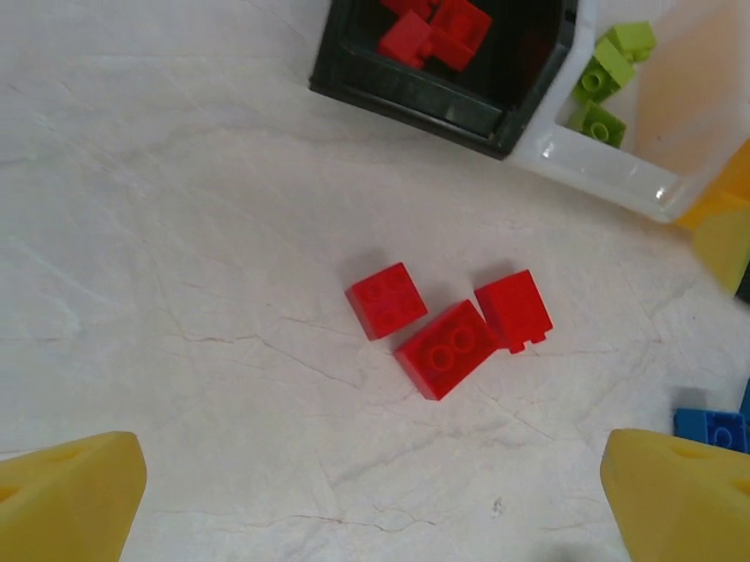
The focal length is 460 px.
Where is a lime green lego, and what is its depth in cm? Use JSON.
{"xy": [592, 120], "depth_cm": 29.9}
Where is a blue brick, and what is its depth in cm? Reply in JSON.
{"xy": [722, 430], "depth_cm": 28.0}
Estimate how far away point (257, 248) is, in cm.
24.7
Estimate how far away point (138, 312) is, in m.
0.226
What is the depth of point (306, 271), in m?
0.252
